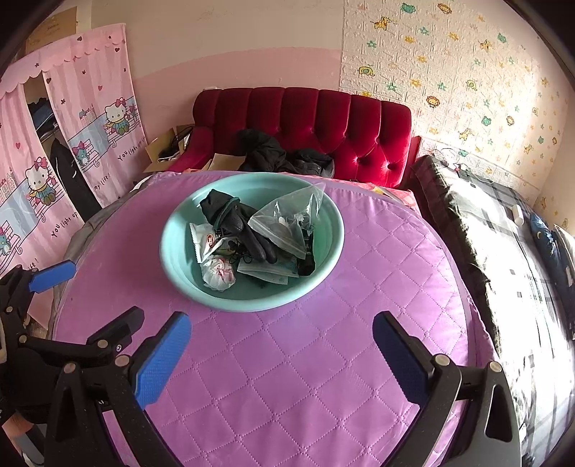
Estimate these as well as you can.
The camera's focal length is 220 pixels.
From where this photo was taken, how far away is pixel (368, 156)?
Its depth is about 1051 mm.
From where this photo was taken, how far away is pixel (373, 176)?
Its depth is about 1107 mm.
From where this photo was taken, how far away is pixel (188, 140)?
Its depth is about 1099 mm.
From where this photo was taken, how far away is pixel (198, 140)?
Its depth is about 1089 mm.
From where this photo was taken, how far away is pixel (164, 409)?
Its depth is about 218 mm.
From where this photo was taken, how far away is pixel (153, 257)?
Its depth is about 383 mm.
